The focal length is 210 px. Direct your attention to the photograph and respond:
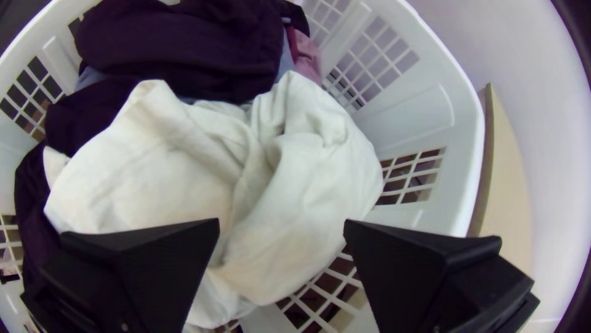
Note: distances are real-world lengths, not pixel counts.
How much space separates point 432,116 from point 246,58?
24.4cm

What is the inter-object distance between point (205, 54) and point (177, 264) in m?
0.161

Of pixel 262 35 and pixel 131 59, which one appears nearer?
pixel 131 59

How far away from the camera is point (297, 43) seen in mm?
278

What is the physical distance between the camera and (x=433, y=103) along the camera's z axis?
0.219m

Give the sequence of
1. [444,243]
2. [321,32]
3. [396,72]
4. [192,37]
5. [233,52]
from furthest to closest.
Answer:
[321,32]
[396,72]
[233,52]
[192,37]
[444,243]

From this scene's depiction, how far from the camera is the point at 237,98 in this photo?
179 mm

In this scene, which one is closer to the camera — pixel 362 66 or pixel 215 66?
pixel 215 66

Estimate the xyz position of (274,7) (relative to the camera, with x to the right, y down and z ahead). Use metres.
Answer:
(-0.008, -0.212, 0.218)

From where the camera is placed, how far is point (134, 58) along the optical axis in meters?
0.124

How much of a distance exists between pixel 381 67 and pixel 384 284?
0.285m

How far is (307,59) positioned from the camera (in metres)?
0.288

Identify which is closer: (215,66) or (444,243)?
(444,243)

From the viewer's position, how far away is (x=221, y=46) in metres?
0.166

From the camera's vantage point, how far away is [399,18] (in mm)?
185

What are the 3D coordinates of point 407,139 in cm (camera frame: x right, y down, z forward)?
(19.4, -4.7, 28.2)

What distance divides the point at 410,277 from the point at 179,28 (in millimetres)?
232

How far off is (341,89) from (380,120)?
81 mm

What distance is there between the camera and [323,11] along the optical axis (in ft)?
0.814

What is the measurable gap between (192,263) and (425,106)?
0.306m

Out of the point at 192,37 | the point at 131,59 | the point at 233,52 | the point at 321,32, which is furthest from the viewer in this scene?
the point at 321,32

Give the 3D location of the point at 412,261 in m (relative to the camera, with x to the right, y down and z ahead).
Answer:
(0.042, 0.029, 0.054)

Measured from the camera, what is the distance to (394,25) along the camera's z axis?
0.196 metres
